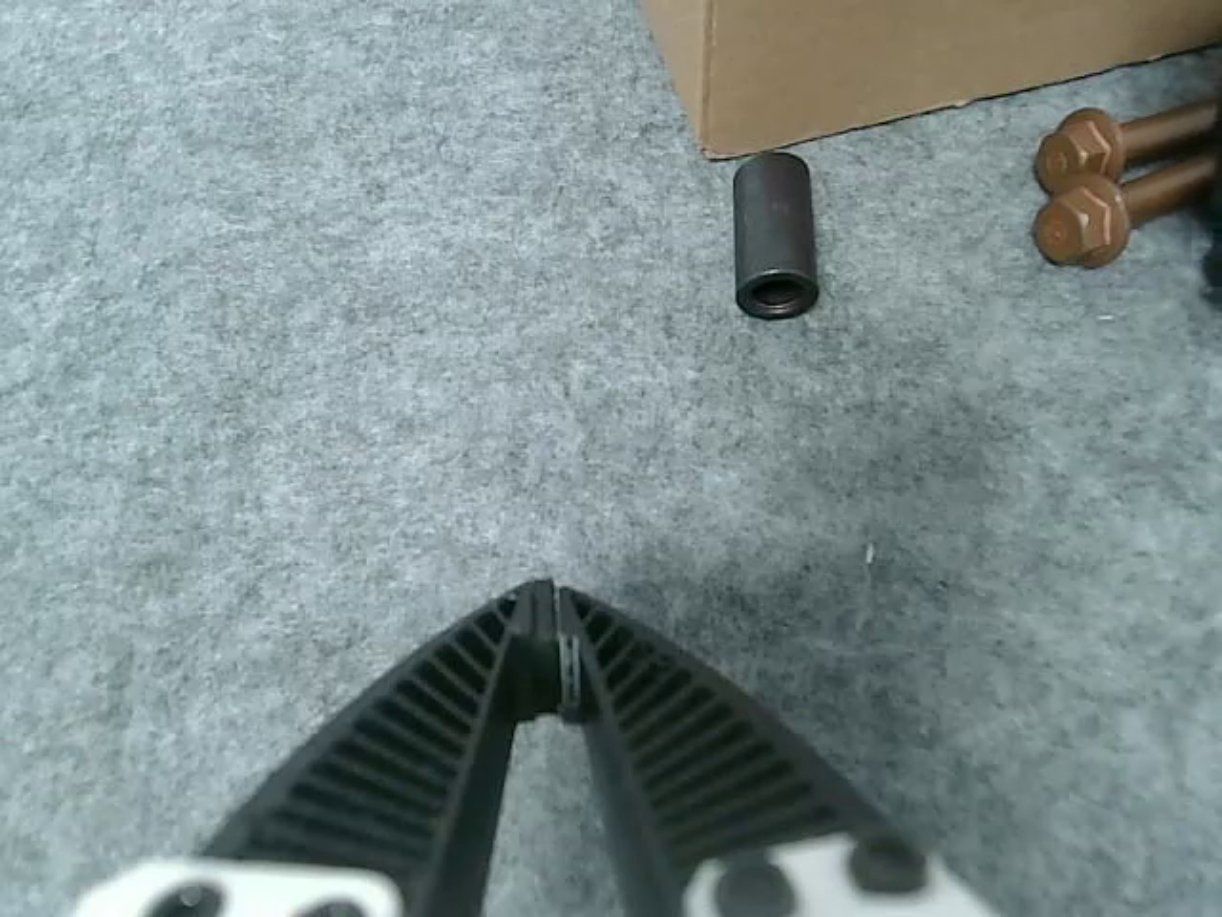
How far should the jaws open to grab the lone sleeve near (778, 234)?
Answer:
0.7 inches
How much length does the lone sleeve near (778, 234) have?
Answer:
1.5 inches
